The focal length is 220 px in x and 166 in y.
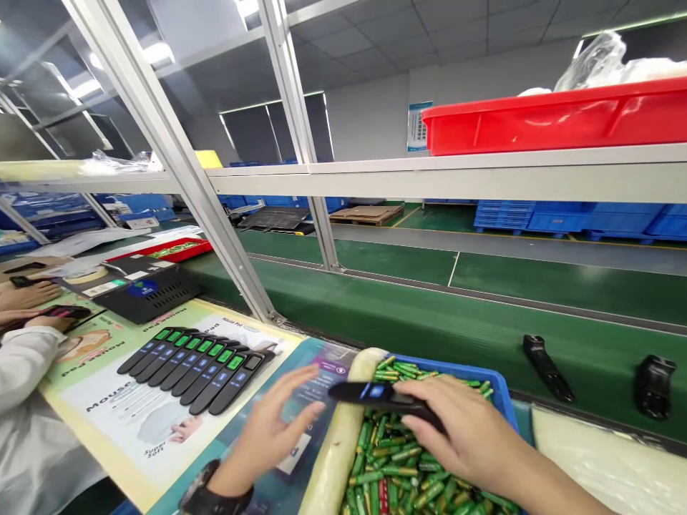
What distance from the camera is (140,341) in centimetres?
66.0

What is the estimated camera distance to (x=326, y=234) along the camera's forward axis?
78.6cm

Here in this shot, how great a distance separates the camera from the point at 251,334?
0.613 m

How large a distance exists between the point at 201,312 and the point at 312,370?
1.834 feet

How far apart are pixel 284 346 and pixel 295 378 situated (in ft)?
0.841

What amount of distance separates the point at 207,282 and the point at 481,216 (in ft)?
9.907

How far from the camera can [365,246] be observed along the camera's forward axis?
113.9 cm

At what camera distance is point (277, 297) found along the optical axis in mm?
768

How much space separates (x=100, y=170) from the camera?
85.9 centimetres

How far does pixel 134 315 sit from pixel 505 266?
1.323m

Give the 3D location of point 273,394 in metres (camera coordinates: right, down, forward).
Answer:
(-0.091, 0.241, 0.304)

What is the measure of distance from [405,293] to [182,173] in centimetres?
65.1

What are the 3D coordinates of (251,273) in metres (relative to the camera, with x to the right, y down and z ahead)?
(-0.216, 0.051, 0.553)

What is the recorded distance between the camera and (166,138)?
35.6 cm

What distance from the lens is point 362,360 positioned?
0.426 meters

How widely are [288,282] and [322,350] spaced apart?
40.1 cm

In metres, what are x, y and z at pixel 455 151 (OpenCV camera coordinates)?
(0.139, -0.174, 0.264)

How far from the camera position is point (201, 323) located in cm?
68.9
